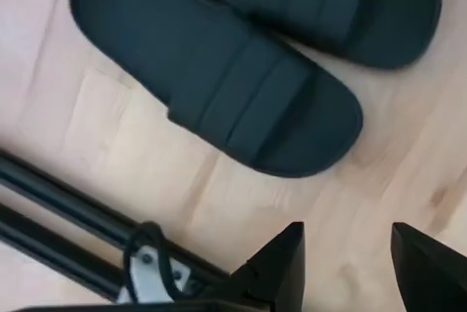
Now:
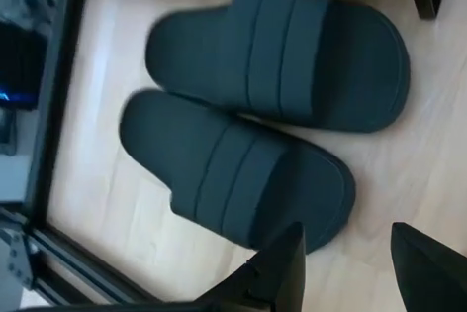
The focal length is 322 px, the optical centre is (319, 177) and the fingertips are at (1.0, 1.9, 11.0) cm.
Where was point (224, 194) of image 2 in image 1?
[237, 109]
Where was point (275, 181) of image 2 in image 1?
[294, 105]
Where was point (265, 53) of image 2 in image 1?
out of view
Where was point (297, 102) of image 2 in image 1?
[336, 23]
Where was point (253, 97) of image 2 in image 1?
[293, 7]
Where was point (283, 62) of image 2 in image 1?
out of view
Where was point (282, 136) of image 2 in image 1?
[302, 58]
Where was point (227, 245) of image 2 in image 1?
[209, 153]
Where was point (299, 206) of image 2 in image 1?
[306, 132]
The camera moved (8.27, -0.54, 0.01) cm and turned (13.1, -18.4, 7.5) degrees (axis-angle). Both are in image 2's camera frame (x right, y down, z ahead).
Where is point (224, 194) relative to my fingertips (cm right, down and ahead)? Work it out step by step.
In image 1: (237, 109)
Lens distortion: small
With the camera's turn undone = (237, 109) rotated by (-13.1, 18.4, -7.5) degrees = (340, 189)
Disparity in x = 340 − 224 = 116 px
Pixels from centre = 340 − 319 = 21 px
Depth = (focal length × move right − pixels from centre × move ahead) / disparity = (322 × 8.27 − 21 × 0.01) / 116 = (2662.94 − 0.21) / 116 = 2662.73 / 116 = 23.0 cm
Right of the camera = (x − centre x) × depth / focal length = (224 − 319) × 23.0 / 322 = -6.8 cm
Down from the camera = (y − centre y) × depth / focal length = (194 − 177) × 23.0 / 322 = 1.2 cm
Offset = (right, down, depth) − fingertips = (-6.8, 1.2, 23.0) − (1.0, 1.9, 11.0) = (-7.8, -0.7, 12.0) cm
Is that point where the fingertips would close? no
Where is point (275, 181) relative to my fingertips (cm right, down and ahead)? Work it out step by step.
In image 1: (294, 105)
Lens distortion: small
With the camera's turn undone = (294, 105) rotated by (-13.1, 18.4, -7.5) degrees = (394, 176)
Disparity in x = 394 − 275 = 119 px
Pixels from centre = 394 − 319 = 75 px
Depth = (focal length × move right − pixels from centre × move ahead) / disparity = (322 × 8.27 − 75 × 0.01) / 119 = (2662.94 − 0.75) / 119 = 2662.19 / 119 = 22.4 cm
Right of the camera = (x − centre x) × depth / focal length = (275 − 319) × 22.4 / 322 = -3.1 cm
Down from the camera = (y − centre y) × depth / focal length = (181 − 177) × 22.4 / 322 = 0.3 cm
Offset = (right, down, depth) − fingertips = (-3.1, 0.3, 22.4) − (1.0, 1.9, 11.0) = (-4.1, -1.6, 11.4) cm
Is that point where the fingertips would close? no
